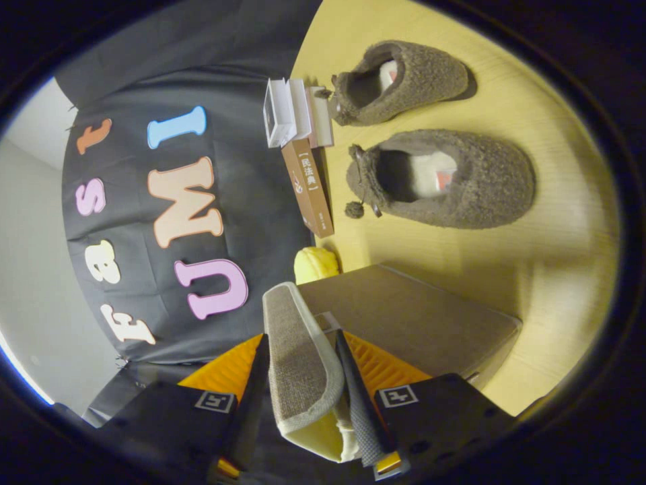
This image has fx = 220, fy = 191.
Q: Check whether the distance from the camera to the spot at column 352, row 92 is below 8 centimetres. Write 1 for yes and 0 for no.
A: 0
Q: Could you estimate how far the spot at column 293, row 275 is from the camera? [cm]
A: The spot at column 293, row 275 sits about 98.9 centimetres away.
Q: Give the depth of the spot at column 419, row 313 relative to the camera. [cm]
A: It's 18.2 centimetres away.
Q: Estimate the distance between the camera and the spot at column 208, row 168. [cm]
A: Roughly 79.3 centimetres from the viewpoint.
Q: Checking: how far is the spot at column 180, row 170 from my camera right now? [cm]
A: I'd estimate 75.9 centimetres.
Q: How far does the camera sit from the spot at column 220, row 285? [cm]
A: It's about 90.2 centimetres away.
Q: Report the depth value at the spot at column 139, row 320. [cm]
A: About 80.0 centimetres.
